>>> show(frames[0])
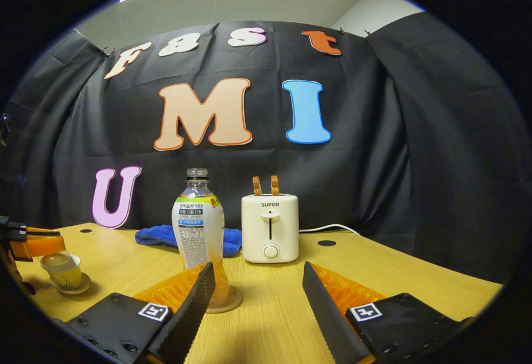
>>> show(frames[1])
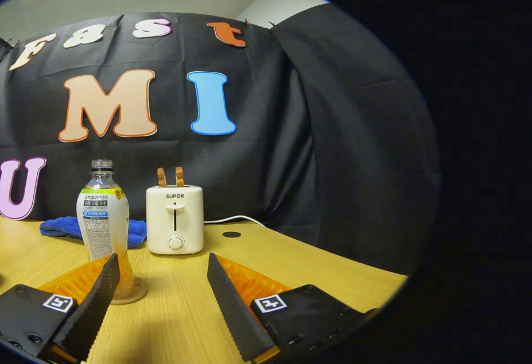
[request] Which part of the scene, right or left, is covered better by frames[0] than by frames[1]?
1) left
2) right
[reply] 1) left
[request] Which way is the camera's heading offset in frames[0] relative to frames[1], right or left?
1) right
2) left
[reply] 2) left
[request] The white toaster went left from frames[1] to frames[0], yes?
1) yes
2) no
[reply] 2) no
